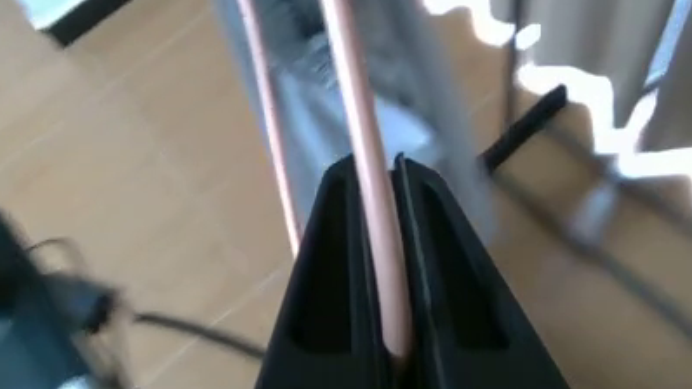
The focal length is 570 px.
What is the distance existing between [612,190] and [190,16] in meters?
1.184

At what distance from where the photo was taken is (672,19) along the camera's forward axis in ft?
2.951

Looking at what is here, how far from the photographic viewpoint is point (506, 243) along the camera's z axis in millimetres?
1118

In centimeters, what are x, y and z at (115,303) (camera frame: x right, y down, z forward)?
(-52.4, 24.7, 127.7)

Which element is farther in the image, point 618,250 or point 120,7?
point 120,7

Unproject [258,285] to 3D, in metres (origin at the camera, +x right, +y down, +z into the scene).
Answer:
(-0.187, 0.194, 1.200)

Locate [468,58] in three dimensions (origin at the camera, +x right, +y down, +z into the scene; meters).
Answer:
(0.283, -0.316, 1.321)

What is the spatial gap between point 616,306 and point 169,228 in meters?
0.956

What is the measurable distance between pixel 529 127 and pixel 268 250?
2.020 feet

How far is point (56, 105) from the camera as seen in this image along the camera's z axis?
1.599 m

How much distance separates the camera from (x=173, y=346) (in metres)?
1.193

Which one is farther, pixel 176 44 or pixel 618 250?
pixel 176 44

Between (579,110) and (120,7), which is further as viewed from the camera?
(120,7)

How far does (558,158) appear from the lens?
45.53 inches

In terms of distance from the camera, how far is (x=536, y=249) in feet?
3.599

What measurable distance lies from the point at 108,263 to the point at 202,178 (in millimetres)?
297

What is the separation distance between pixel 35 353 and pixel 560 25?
1.059m

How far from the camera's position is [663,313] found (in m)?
0.991

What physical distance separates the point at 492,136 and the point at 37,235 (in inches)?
45.01

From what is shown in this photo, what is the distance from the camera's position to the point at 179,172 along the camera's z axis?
1.381 metres

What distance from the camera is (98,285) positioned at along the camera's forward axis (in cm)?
130.6
